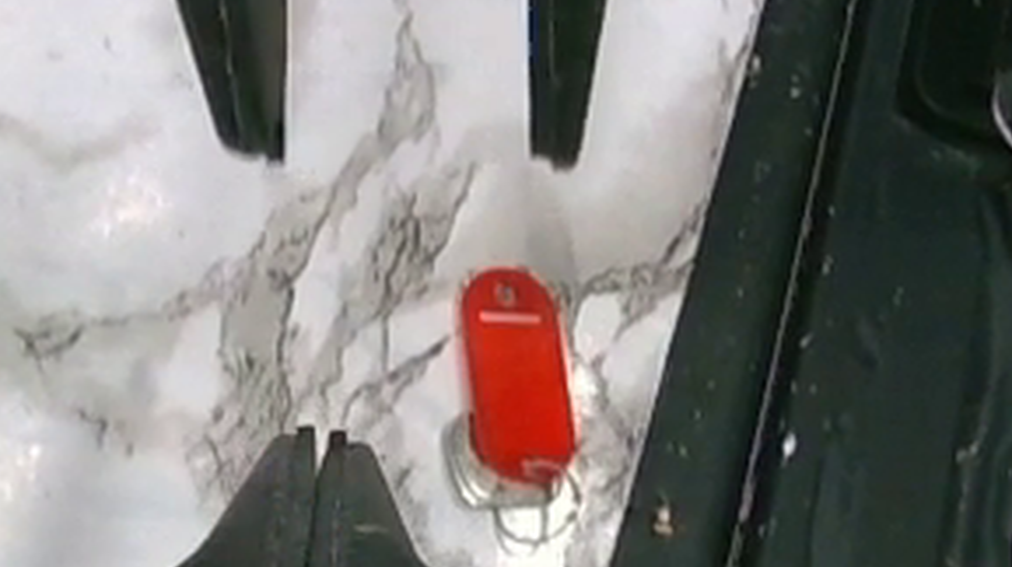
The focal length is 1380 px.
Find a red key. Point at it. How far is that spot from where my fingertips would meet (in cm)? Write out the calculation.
Where the fingertips would meet: at (321, 476), depth ≈ 14.9 cm
Red key: at (516, 337), depth ≈ 29.4 cm
Forward = object depth - fingertip depth = 29.4 - 14.9 = 14.5 cm
Right of the fingertips ≈ 3.5 cm
Down from the fingertips ≈ -1.1 cm
Straight-line distance = √(forward² + right² + down²) = √(14.5² + 3.5² + (-1.1)²) = 15.0 cm
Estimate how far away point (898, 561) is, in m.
0.296
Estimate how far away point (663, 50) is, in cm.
33.8
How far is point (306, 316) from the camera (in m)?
0.291
